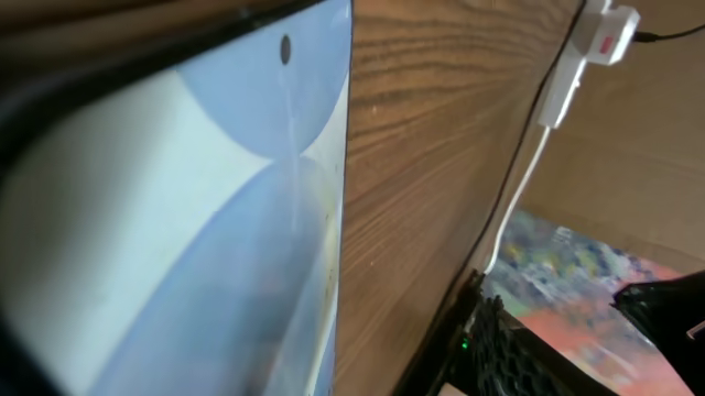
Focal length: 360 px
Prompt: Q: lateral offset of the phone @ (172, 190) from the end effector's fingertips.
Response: Left: 2.5 centimeters

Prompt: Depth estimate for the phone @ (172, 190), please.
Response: 5.2 centimeters

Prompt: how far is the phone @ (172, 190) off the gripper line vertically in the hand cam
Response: Up: 5.0 centimeters

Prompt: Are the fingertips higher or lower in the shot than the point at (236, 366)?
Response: Higher

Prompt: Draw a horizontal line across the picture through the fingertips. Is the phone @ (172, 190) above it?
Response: Yes

